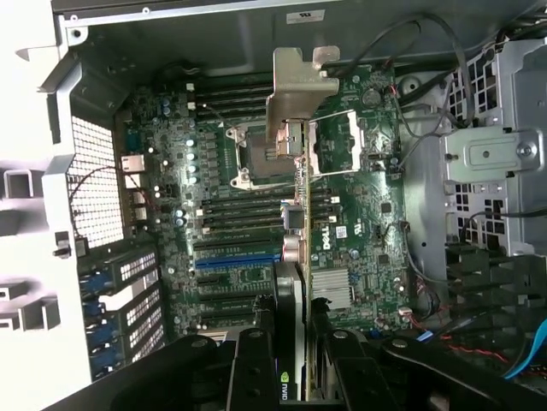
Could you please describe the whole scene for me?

The view looks down into an open computer case with a large green circuit board inside. A dark gripper at the bottom is holding an expansion card upright over the board. Cables and metal brackets can be seen around the sides of the case.

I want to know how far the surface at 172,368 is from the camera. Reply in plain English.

The surface at 172,368 has a depth from the camera of 0.087 meters.

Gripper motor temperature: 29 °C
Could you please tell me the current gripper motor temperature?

29 °C

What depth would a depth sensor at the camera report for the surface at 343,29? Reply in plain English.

The surface at 343,29 lies at roughly 0.294 meters from the camera.

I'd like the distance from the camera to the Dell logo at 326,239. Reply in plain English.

In camera coordinates, the Dell logo at 326,239 has a depth of 0.382 meters.

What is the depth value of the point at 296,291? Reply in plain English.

Measured from the camera, the point at 296,291 is 0.139 meters away.

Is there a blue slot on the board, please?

Yes, there is.

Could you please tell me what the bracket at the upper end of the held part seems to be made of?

Metal

